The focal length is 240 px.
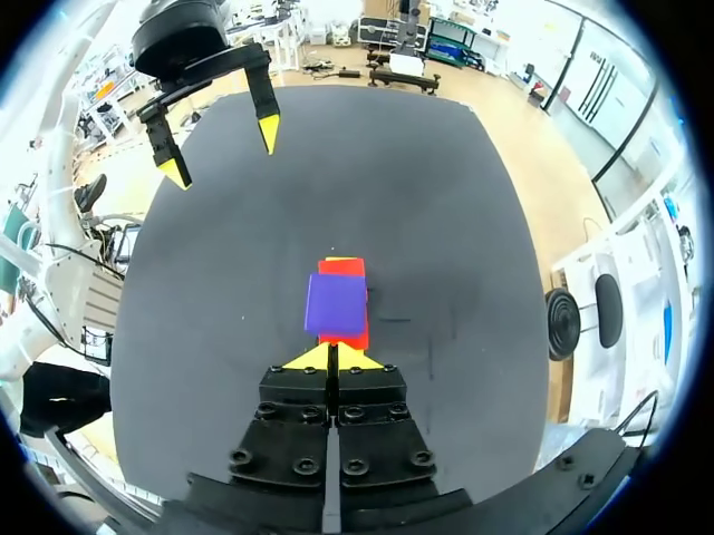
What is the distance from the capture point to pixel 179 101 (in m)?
1.870

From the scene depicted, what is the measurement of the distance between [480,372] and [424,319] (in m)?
0.106

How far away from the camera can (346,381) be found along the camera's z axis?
0.250 feet

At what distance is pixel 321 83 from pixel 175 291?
7.742ft

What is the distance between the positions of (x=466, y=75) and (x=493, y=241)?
352.6 centimetres

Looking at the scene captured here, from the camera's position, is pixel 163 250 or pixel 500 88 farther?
pixel 500 88

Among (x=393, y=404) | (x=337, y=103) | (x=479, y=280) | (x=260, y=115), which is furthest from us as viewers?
(x=337, y=103)

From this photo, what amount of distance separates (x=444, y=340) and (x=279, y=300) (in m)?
0.200

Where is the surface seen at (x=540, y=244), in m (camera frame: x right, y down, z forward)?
(1.324, -0.101, 1.160)

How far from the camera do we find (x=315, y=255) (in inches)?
11.35

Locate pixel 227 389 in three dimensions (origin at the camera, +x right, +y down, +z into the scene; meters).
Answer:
(-0.134, 0.151, 0.221)

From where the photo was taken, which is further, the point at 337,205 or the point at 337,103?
the point at 337,103

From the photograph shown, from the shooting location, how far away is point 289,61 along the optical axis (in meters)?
1.904

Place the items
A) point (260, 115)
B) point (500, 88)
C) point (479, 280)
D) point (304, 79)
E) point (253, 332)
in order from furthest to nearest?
1. point (500, 88)
2. point (304, 79)
3. point (479, 280)
4. point (253, 332)
5. point (260, 115)

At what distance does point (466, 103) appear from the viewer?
178.4 centimetres

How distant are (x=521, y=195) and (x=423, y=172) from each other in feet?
5.138

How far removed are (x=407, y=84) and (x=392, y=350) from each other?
8.491ft

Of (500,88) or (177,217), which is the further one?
(500,88)

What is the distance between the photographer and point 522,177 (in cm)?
139.2

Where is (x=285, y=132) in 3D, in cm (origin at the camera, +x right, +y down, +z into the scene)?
(-10.5, -23.6, 38.2)

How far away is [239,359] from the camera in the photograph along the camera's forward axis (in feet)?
0.775

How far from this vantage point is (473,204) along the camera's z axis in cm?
32.6

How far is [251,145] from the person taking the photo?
0.369 meters
